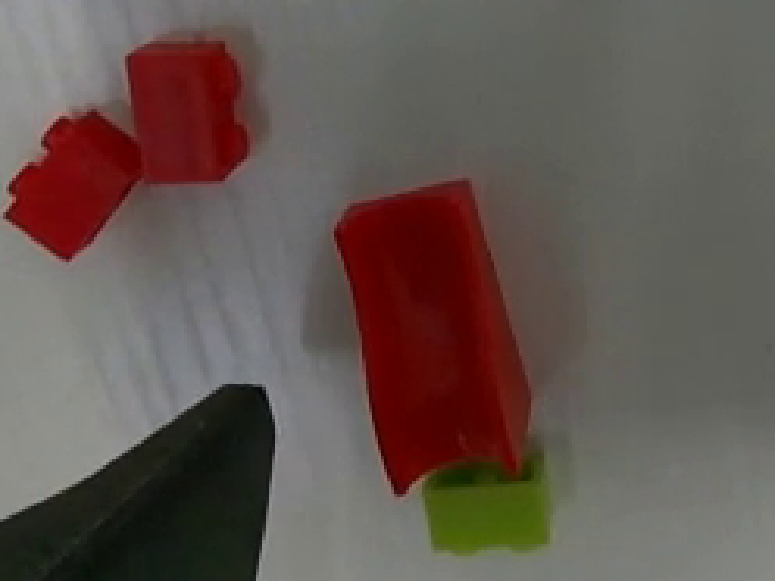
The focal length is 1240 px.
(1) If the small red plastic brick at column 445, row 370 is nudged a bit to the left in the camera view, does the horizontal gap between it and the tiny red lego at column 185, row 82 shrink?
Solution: Yes.
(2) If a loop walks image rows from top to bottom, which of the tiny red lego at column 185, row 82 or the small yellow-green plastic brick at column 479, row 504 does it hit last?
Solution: The small yellow-green plastic brick.
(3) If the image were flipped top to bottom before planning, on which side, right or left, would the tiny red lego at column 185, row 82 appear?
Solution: Left.
